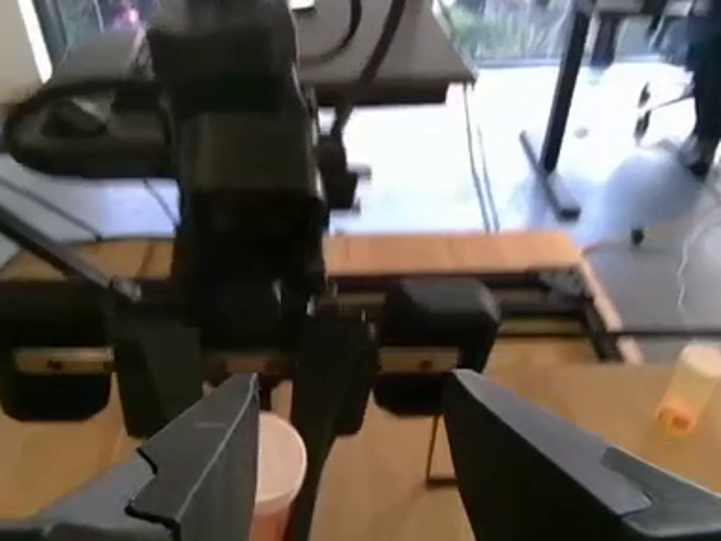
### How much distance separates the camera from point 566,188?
Looks like 104.5 inches.

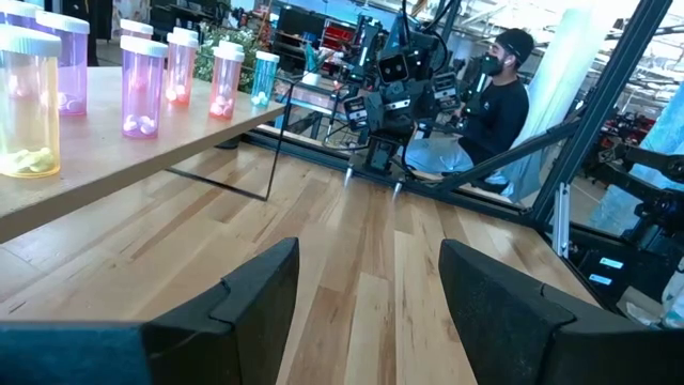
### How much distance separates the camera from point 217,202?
Looks like 18.9 inches.

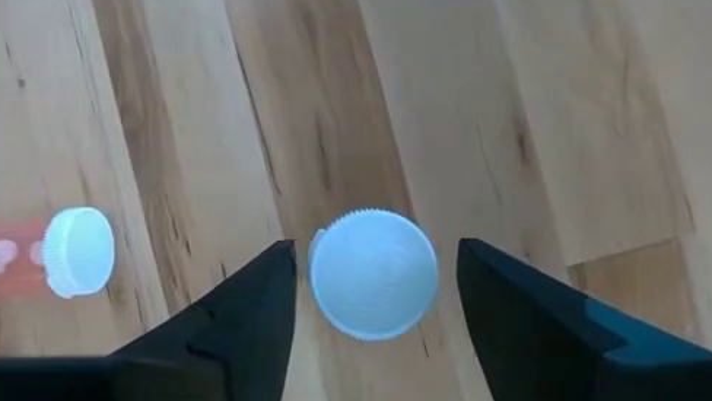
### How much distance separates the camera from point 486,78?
Looks like 6.1 inches.

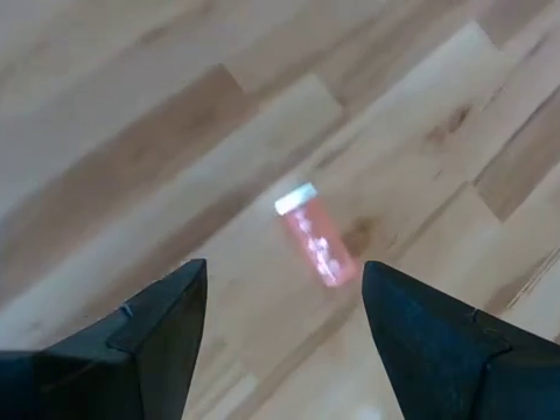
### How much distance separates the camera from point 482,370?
Looks like 2.5 inches.

